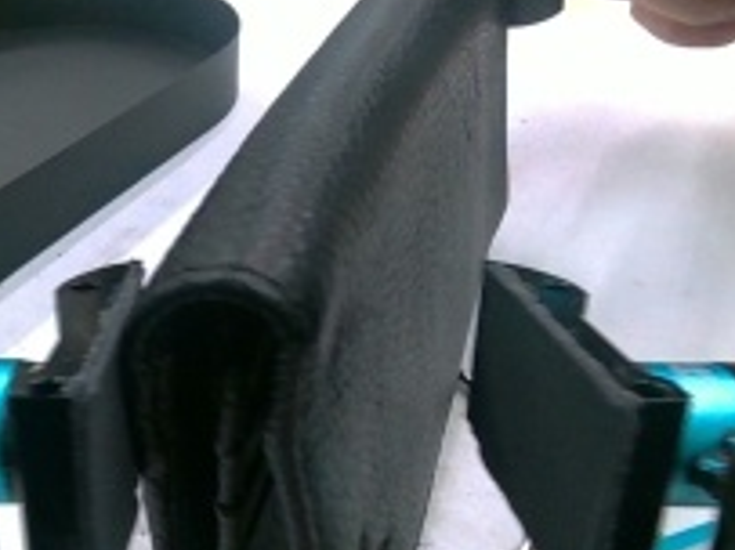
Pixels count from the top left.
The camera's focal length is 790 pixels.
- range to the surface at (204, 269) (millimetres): 76
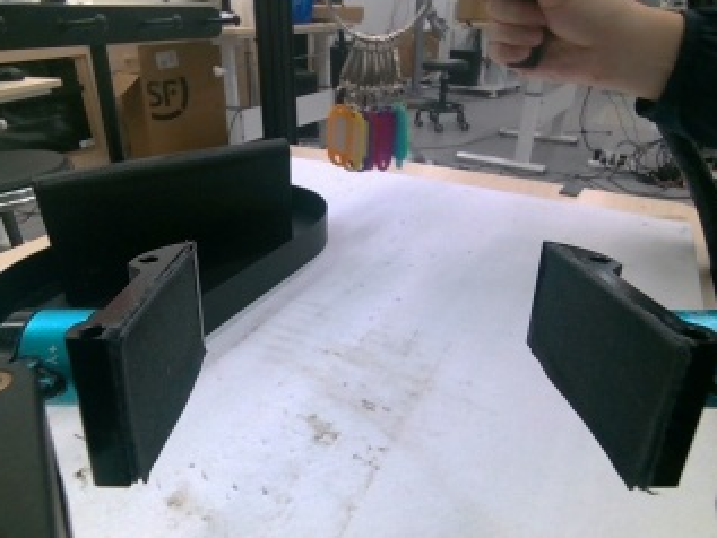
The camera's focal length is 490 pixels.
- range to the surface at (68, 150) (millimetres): 2479
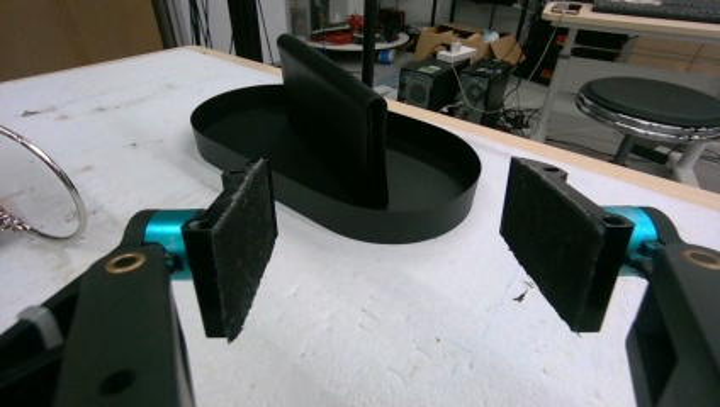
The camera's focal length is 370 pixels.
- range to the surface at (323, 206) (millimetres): 264
